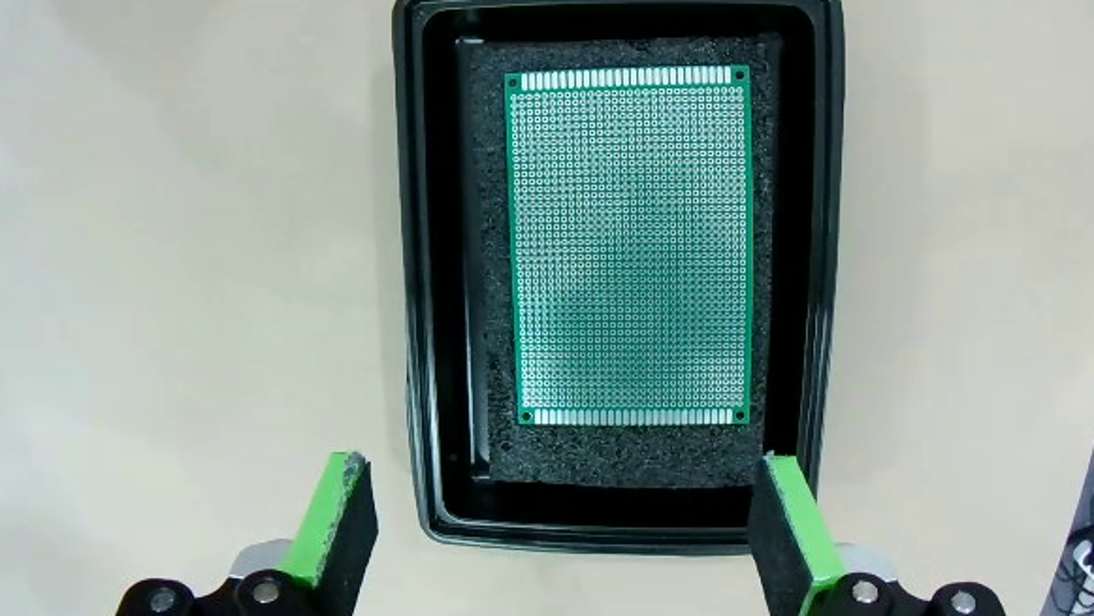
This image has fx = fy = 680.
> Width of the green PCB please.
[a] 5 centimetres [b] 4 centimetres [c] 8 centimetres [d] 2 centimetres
c
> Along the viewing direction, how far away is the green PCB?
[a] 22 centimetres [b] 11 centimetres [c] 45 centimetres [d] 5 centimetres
a
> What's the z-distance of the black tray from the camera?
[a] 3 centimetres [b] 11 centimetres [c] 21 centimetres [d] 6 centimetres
c
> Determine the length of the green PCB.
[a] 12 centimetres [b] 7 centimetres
a
